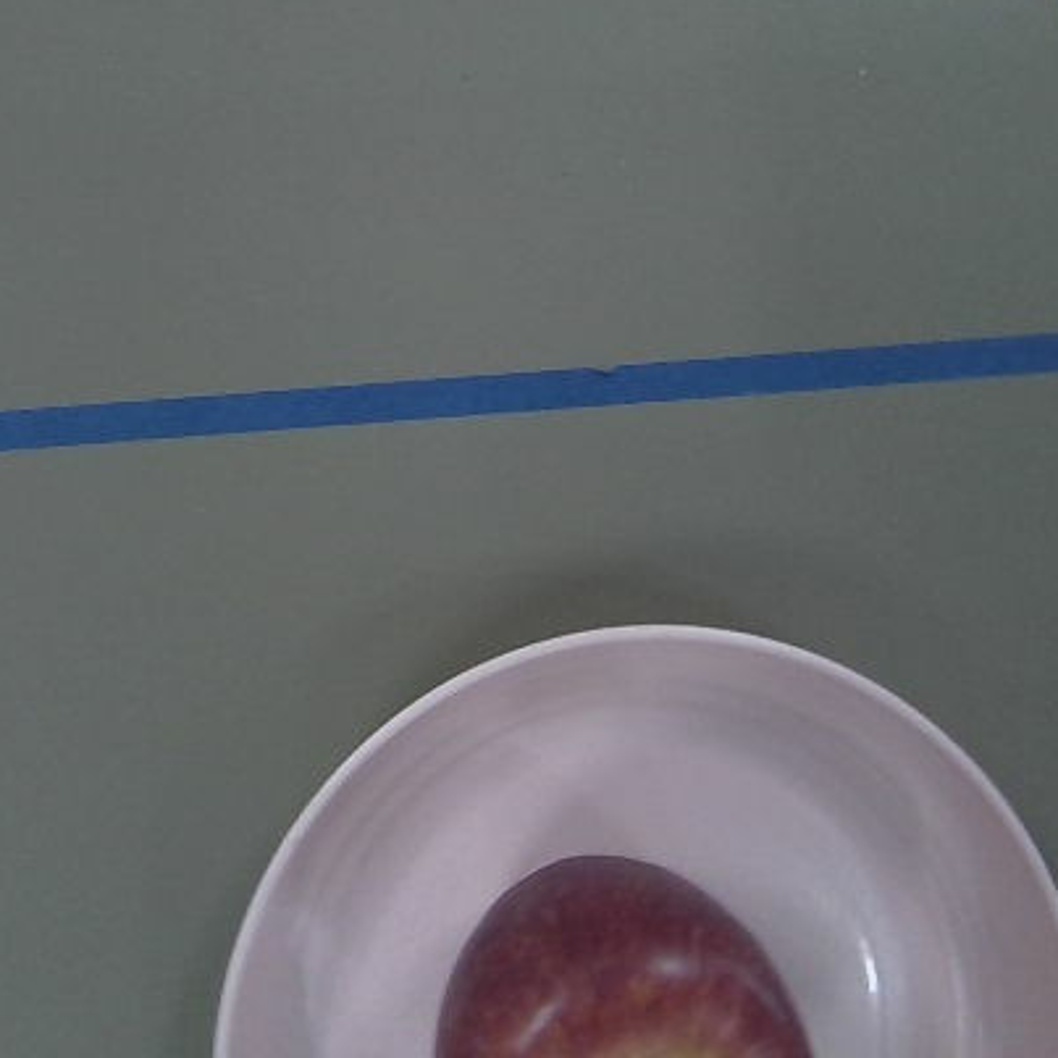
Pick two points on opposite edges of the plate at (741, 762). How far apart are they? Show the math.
True size ≈ 17.3 cm
Edges: (284, 842), (1030, 842)
Apparent size = 1030 - 284 = 746 px
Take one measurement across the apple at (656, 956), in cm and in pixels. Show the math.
True size ≈ 6.5 cm
Edges: (460, 956), (765, 956)
Apparent size = 765 - 460 = 305 px
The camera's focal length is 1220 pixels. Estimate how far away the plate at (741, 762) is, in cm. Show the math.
Depth = focal length * true size / apparent size = 1220 * 17.3 / 746 = 28.3 cm
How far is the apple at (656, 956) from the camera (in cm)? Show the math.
Depth = focal length * true size / apparent size = 1220 * 6.5 / 305 = 26.0 cm
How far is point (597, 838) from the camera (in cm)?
29.8
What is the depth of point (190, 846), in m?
0.304
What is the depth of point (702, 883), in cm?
29.9
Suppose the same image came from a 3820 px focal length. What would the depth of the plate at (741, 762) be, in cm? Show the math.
Depth = focal length * true size / apparent size = 3820 * 17.3 / 746 = 88.6 cm
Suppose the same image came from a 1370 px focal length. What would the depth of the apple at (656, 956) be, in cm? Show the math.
Depth = focal length * true size / apparent size = 1370 * 6.5 / 305 = 29.2 cm
